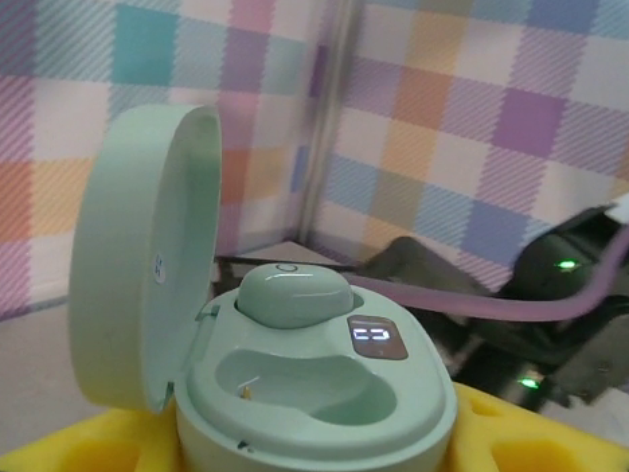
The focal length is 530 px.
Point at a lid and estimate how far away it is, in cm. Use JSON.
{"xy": [147, 227], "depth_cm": 5.2}
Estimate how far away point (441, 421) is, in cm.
6.6
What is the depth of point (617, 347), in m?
0.24
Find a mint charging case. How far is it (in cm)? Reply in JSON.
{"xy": [311, 390], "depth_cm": 7.2}
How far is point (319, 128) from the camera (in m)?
0.95
